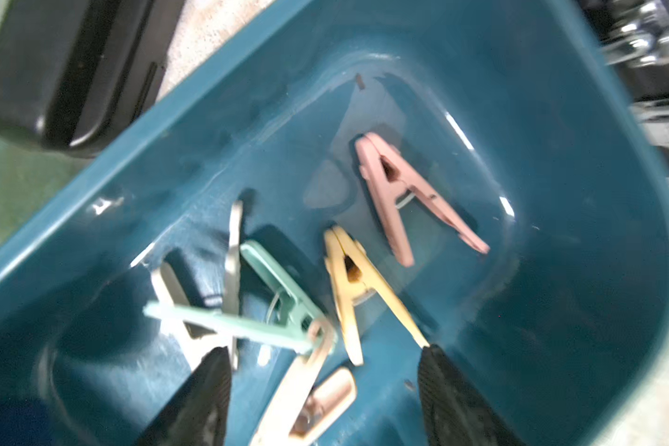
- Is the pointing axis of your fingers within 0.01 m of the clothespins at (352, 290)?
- no
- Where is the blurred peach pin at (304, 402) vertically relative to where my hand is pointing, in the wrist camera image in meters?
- 0.067 m down
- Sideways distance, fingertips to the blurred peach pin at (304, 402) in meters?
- 0.008 m to the left
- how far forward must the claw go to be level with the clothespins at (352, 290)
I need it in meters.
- 0.047 m
